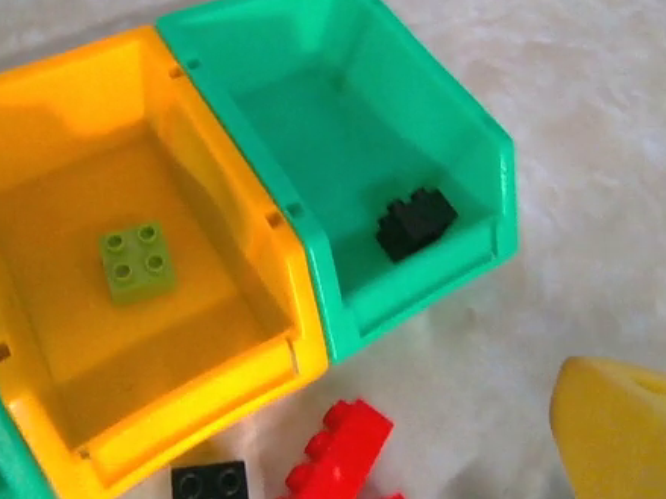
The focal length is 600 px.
**If a person has spotted the lime lego @ column 138, row 261, is looking leftward in the picture the right advice for finding the black lego @ column 414, row 223?**
no

**To decrease the gap between the black lego @ column 414, row 223 and the lime lego @ column 138, row 261 by moving only the black lego @ column 414, row 223, do I sweep it left or right in the image?**
left

